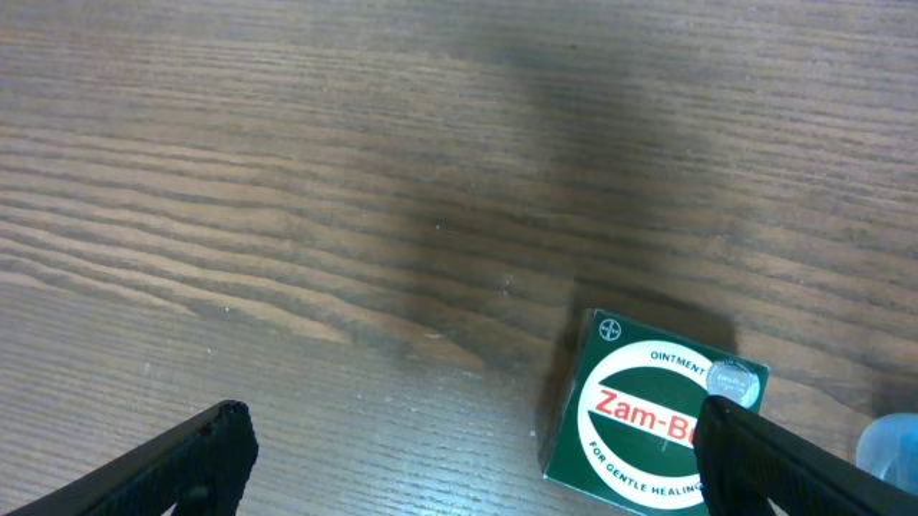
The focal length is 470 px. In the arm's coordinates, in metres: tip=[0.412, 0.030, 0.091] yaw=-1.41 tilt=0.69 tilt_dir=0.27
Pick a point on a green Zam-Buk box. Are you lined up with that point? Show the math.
Green Zam-Buk box: at (617, 452)
Where the gripper would land if it went straight down: (481, 397)
Gap right in the image ≈ 0.048 m
Gap up in the image ≈ -0.017 m
Image right, in the arm's axes = (cos(yaw), sin(yaw)) = (cos(-1.41), sin(-1.41)) = (0.160, -0.987)
Image up, in the arm's axes = (-sin(yaw), cos(yaw)) = (0.987, 0.160)
Move = gap right · image right + gap up · image up = 0.048 · (0.160, -0.987) + (-0.017) · (0.987, 0.160) = (-0.009, -0.050) m
New position = tip + move = (0.412, 0.030) + (-0.009, -0.050) = (0.403, -0.020) m
Length of the move = √((-0.009)² + (-0.050)²) = 0.051 m
Lined up (within 0.02 m)? 0.051 ≥ 0.02, so no
